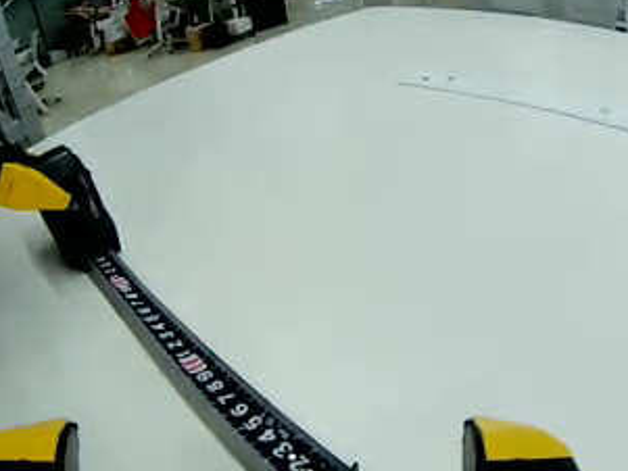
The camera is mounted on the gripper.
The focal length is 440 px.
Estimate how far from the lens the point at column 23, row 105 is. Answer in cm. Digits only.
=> 91.1
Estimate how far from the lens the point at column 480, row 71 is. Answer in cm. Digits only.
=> 55.3
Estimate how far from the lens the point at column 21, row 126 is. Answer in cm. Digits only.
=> 92.9
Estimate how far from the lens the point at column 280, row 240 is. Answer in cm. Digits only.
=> 30.7
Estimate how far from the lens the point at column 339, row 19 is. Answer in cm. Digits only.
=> 100.7
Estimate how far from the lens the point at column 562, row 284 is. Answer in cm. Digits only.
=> 23.3
